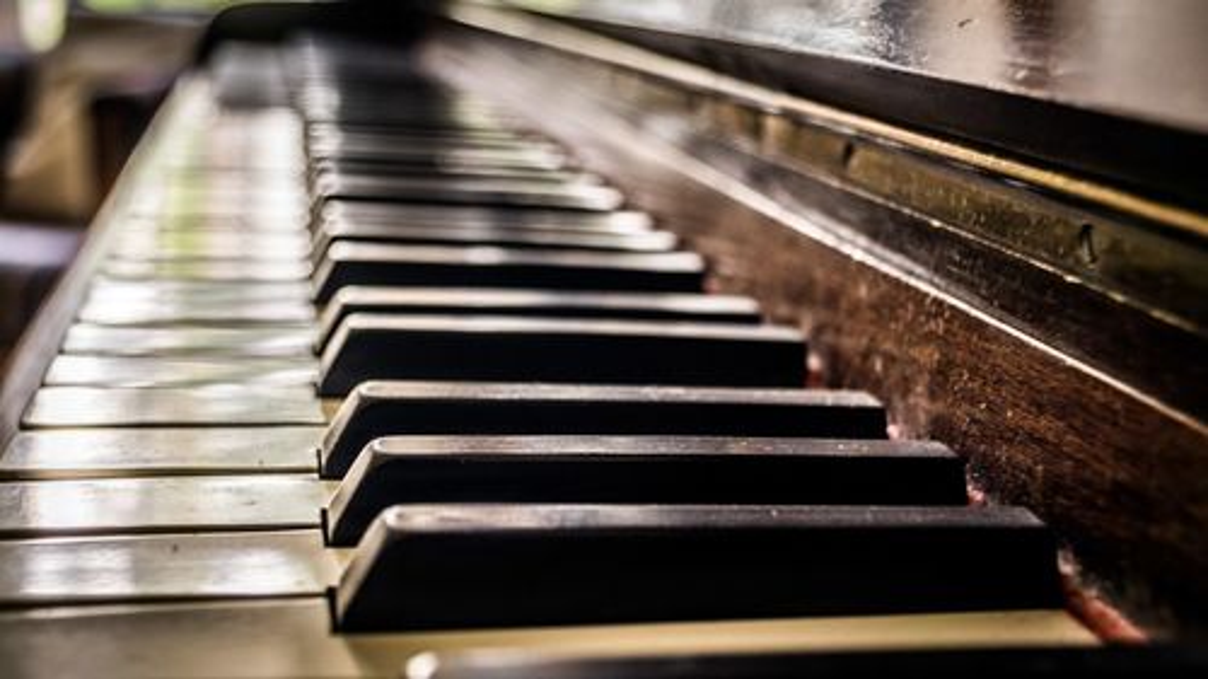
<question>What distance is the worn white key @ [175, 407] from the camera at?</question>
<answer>Somewhere near 35.0 cm.</answer>
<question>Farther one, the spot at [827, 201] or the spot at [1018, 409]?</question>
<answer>The spot at [827, 201] is further away.</answer>
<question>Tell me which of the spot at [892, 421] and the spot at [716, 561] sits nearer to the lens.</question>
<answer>The nearer one is the spot at [716, 561].</answer>
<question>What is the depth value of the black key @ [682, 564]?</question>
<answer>Maybe 27.1 cm.</answer>
